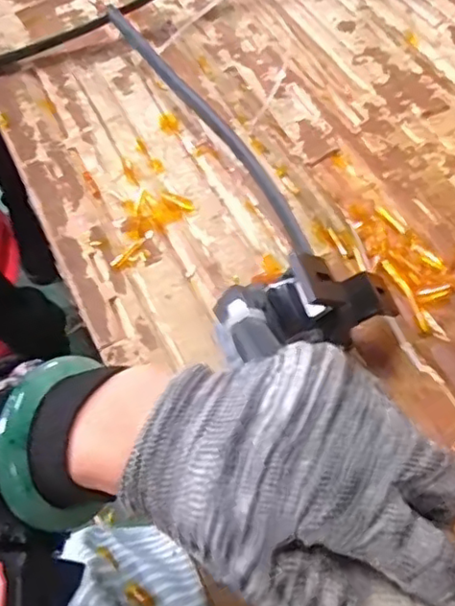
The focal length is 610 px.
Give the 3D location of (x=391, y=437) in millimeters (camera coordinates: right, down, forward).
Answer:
(52, 42, 188)

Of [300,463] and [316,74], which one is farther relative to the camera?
[316,74]

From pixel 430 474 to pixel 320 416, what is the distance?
0.040m

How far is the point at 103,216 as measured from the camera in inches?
17.31

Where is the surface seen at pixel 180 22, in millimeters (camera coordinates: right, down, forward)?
(-40, -251, 548)

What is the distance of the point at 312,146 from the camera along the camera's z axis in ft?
1.451

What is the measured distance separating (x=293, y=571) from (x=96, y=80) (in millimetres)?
455

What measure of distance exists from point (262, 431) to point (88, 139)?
0.361 meters

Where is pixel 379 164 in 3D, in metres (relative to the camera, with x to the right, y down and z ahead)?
(0.108, -0.099, 0.420)

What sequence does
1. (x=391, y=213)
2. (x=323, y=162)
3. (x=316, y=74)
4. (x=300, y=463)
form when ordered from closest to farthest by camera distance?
(x=300, y=463) < (x=391, y=213) < (x=323, y=162) < (x=316, y=74)

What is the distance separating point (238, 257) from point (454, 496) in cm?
24.2

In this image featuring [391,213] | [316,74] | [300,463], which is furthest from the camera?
[316,74]

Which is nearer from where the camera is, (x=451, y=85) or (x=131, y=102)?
(x=451, y=85)

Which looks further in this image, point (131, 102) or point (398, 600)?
point (131, 102)

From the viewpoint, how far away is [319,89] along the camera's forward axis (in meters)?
0.471

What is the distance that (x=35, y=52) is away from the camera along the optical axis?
55.0cm

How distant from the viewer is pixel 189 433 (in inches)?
8.28

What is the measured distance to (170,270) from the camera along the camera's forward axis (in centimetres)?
40.6

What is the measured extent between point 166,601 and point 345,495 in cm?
26.8

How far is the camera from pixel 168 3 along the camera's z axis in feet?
1.842

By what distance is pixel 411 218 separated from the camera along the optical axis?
0.389 meters

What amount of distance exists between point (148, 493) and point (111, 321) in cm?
19.1

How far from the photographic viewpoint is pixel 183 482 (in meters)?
0.199
